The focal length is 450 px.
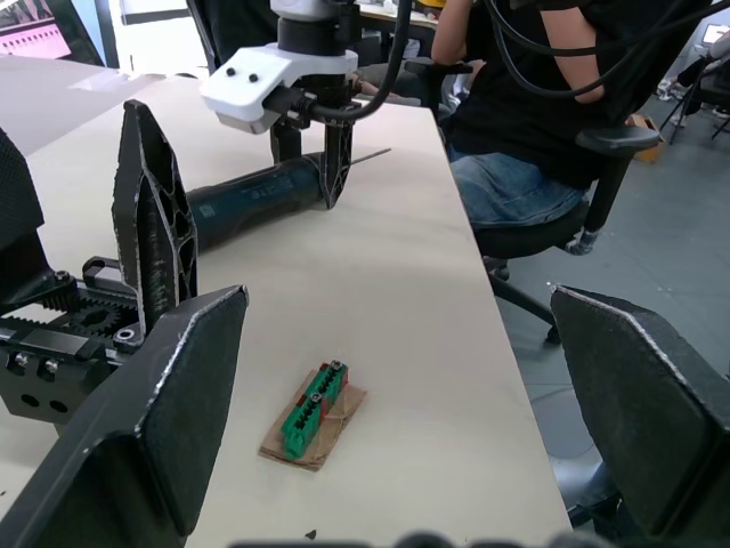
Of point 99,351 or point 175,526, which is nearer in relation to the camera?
point 175,526

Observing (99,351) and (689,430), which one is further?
(99,351)

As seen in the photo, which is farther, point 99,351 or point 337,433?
point 337,433

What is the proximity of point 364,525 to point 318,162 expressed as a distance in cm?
27.2

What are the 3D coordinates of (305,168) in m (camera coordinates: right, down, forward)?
(-0.048, -0.081, 0.357)

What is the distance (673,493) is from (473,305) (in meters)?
0.234

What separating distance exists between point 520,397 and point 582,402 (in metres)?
0.154

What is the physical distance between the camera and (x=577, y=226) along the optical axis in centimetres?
100.8

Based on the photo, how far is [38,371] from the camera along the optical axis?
138 mm

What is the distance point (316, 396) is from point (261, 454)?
0.033m

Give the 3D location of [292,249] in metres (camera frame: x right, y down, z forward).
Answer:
(-0.052, -0.015, 0.323)

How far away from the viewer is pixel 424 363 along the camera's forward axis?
24.6 cm

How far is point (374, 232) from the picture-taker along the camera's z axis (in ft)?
1.168

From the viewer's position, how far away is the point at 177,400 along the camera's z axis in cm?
6.6

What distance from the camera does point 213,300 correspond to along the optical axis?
0.280 feet

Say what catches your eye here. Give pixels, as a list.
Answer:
- seated person (513, 104)

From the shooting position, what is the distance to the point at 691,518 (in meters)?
0.062

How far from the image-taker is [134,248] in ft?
0.427
